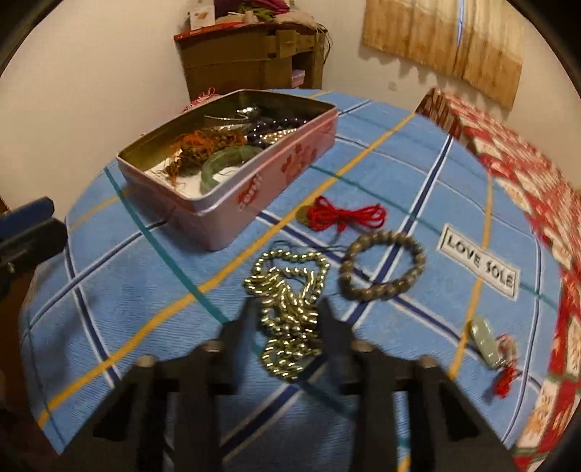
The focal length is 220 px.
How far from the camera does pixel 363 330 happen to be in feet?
0.354

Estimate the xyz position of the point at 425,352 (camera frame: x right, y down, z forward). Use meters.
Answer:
(0.079, 0.059, 0.096)

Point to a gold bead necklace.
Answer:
(286, 290)

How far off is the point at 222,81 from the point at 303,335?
1.346 meters

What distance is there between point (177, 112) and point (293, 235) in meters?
1.424

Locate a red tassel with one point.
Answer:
(503, 383)

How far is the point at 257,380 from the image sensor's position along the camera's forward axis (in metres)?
0.091

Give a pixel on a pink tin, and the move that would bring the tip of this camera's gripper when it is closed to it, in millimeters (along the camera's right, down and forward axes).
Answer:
(232, 203), offset (-29, -61, -10)

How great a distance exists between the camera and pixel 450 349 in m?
0.095

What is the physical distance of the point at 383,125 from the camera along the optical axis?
250 millimetres

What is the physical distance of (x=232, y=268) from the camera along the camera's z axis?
0.426 feet

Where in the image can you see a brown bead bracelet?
[381, 268]

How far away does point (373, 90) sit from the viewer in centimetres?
158.1

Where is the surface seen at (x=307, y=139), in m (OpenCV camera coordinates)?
(0.018, -0.082, 0.155)

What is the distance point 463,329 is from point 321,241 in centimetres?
11.4

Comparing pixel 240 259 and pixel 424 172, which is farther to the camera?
pixel 424 172

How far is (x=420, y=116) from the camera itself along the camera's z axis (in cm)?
28.7

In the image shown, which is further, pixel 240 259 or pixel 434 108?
pixel 434 108

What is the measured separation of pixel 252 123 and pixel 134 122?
1.106m

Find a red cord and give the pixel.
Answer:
(341,215)

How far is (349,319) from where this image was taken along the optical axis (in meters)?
0.112

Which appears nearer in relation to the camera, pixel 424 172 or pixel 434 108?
pixel 424 172
